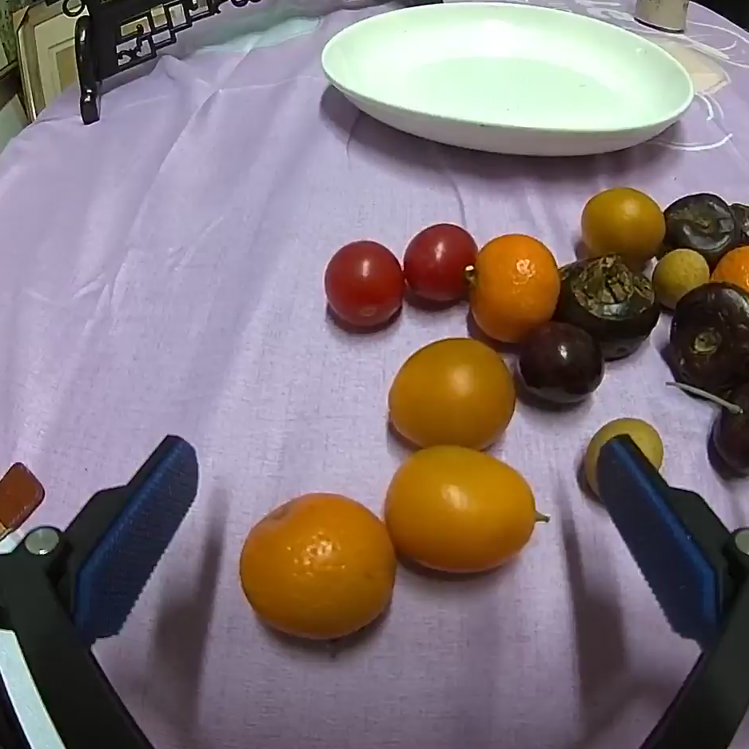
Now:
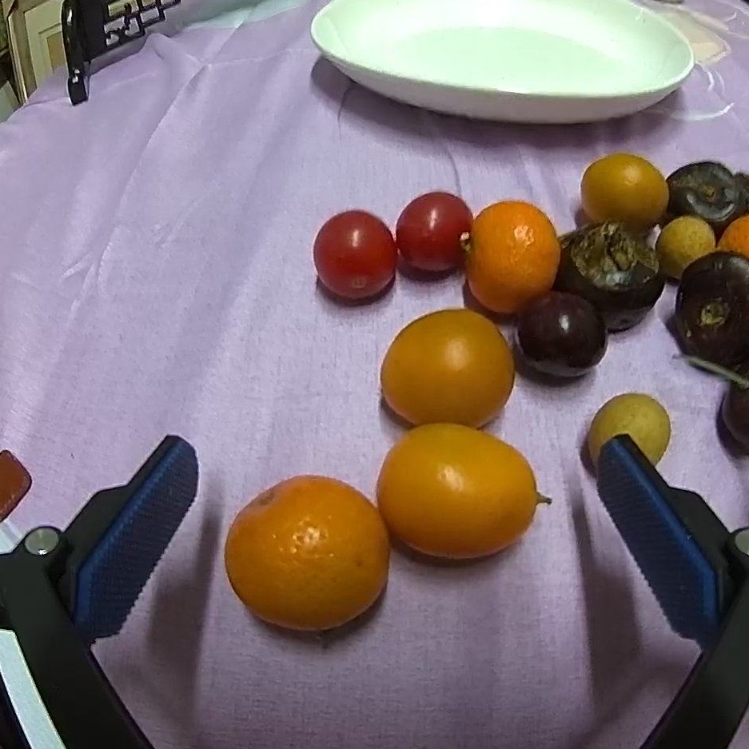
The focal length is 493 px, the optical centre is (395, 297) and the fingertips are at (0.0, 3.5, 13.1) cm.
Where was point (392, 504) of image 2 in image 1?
[398, 520]
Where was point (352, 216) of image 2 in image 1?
[362, 247]
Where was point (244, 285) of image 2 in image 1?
[256, 310]
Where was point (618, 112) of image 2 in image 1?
[618, 145]
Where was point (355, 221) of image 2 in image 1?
[365, 252]
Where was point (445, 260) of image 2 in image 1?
[450, 291]
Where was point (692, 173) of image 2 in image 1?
[689, 206]
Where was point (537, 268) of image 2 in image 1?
[538, 299]
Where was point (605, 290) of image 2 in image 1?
[603, 320]
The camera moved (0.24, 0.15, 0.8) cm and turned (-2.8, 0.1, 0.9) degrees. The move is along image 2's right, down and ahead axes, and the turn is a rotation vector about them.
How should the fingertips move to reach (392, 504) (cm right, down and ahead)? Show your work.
Same point in image 1: (398, 520)
Lens distortion: too large to triangulate
Depth ≈ 10.9 cm
Right of the camera ≈ -0.1 cm
Down from the camera ≈ 4.9 cm
From the fingertips = (right, down, depth) - fingertips = (-0.1, 4.9, 10.9) - (0.0, 3.5, 13.1) = (-0.1, 1.4, -2.2) cm
Between the fingers? yes
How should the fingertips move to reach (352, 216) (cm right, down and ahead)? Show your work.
Same point in image 1: (362, 247)
Lens distortion: small
With the camera's turn undone = (362, 247) rotated by (2.8, -0.1, -0.9) degrees = (360, 223)
Disparity in x = 360 - 352 = 8 px, too small to triangulate
Depth ≈ 16.9 cm
Right of the camera = (x - centre x) × depth / focal length = (352 - 395) × 16.9 / 493 = -1.5 cm
Down from the camera = (y - centre y) × depth / focal length = (216 - 297) × 16.9 / 493 = -2.8 cm
From the fingertips = (right, down, depth) - fingertips = (-1.5, -2.8, 16.9) - (0.0, 3.5, 13.1) = (-1.5, -6.3, 3.8) cm
Between the fingers? no
